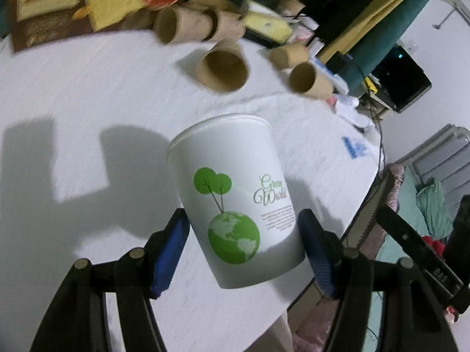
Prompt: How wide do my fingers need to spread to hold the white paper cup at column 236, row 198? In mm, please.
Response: 55 mm

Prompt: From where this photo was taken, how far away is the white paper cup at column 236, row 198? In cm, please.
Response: 9.4 cm

